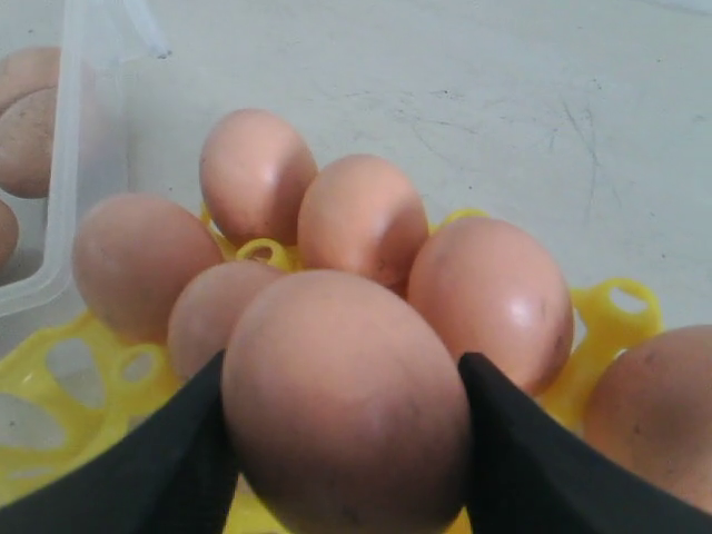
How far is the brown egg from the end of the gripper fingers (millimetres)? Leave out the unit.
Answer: 41
